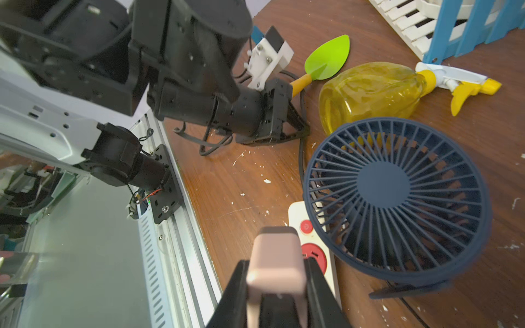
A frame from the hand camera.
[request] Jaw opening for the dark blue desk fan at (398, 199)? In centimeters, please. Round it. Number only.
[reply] 12
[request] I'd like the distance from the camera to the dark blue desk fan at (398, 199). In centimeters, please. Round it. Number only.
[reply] 14
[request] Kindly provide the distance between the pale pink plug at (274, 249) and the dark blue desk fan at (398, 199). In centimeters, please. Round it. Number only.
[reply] 11
